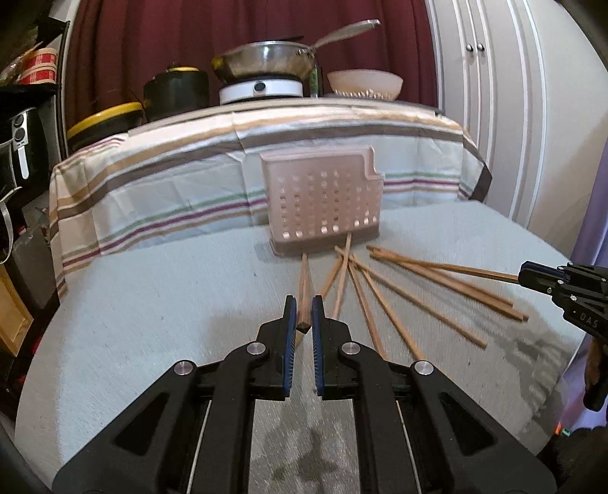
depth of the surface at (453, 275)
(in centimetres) 28
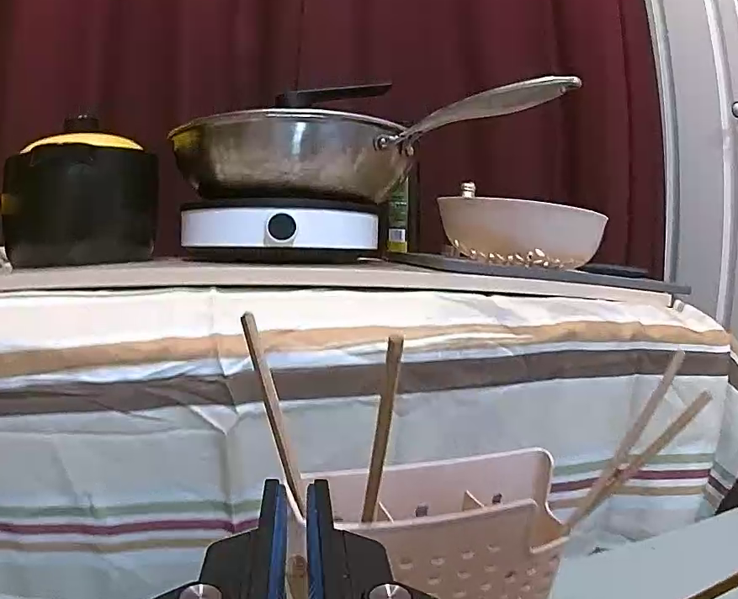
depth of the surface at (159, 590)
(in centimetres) 43
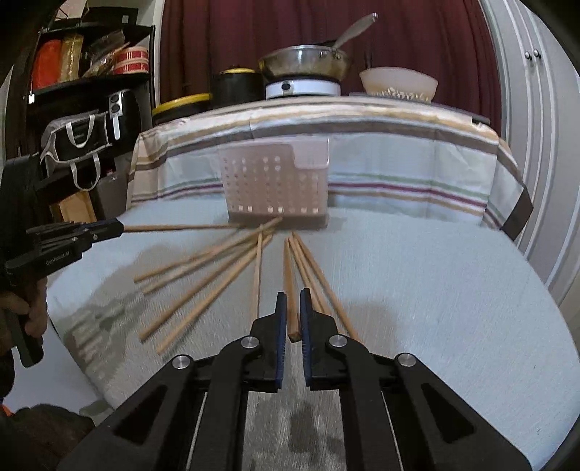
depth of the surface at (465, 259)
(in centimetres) 26
